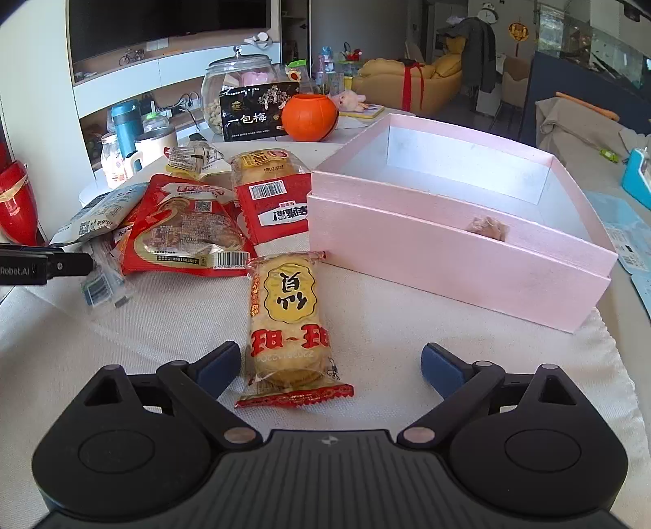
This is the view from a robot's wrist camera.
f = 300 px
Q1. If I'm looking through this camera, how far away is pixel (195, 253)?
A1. 196 mm

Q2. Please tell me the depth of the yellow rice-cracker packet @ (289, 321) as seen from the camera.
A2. 145 mm

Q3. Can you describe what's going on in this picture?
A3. A dark gripper reaches over a table covered in white cloth, with a packaged snack lying between its jaws. More snack packets are piled behind it next to an open pink box, and a glass jar and an orange container sit further back. Beyond the table is a home interior with a tan leather armchair and a wall-mounted screen.

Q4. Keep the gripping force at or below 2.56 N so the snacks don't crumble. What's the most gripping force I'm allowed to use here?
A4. 2.56 N

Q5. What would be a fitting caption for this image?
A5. Gripper facing packaged snacks beside a pink box

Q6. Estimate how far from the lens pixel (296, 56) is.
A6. 2302 mm

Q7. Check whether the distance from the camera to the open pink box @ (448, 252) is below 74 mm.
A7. No

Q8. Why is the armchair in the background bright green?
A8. It isn't green; it's tan.

